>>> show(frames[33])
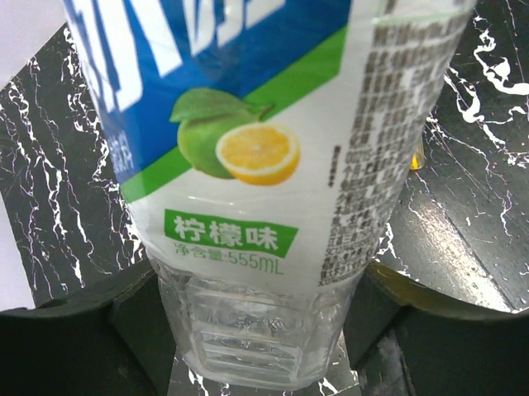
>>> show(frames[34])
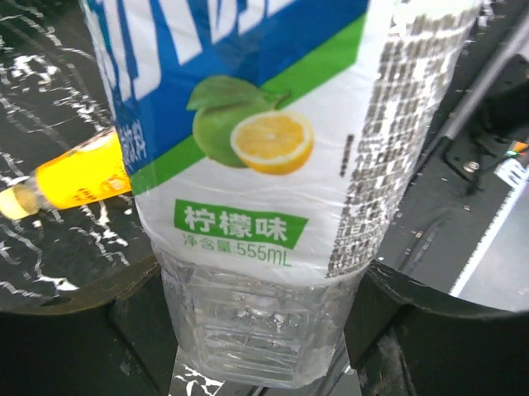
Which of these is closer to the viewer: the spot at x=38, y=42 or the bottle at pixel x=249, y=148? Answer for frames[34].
The bottle at pixel x=249, y=148.

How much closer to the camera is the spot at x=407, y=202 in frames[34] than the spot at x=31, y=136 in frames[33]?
16.6 centimetres.

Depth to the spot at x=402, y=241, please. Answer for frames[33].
~33.5 centimetres.

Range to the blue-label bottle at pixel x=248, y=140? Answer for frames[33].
~5.8 centimetres.

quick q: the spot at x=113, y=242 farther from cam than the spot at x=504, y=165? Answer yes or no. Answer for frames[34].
No.

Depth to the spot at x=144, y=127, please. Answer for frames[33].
~6.0 centimetres.

